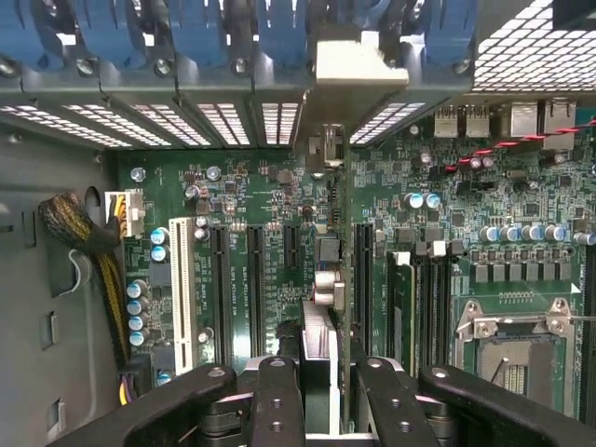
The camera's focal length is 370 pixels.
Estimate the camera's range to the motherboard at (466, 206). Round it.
0.22 metres.
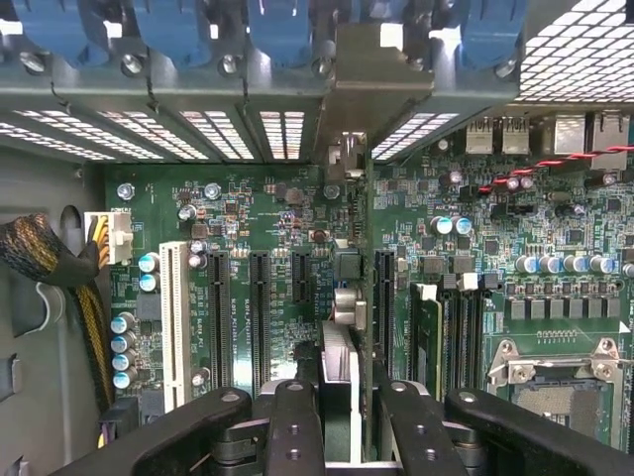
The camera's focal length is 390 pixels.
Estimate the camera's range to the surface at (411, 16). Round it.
0.08 metres.
